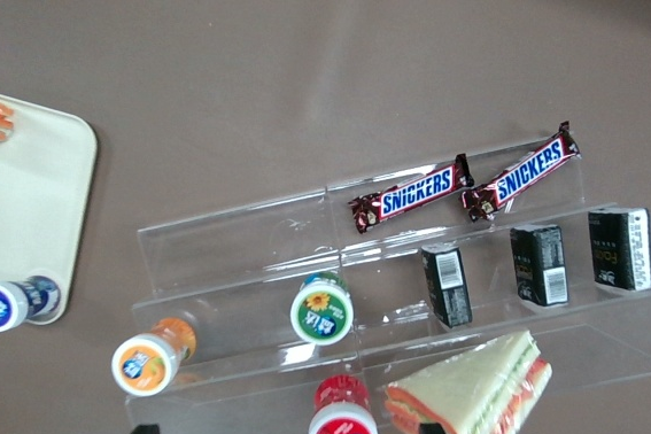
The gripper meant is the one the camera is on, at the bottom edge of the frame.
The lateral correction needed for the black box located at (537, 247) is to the right.
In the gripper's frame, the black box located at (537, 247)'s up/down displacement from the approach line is 0.05 metres up.
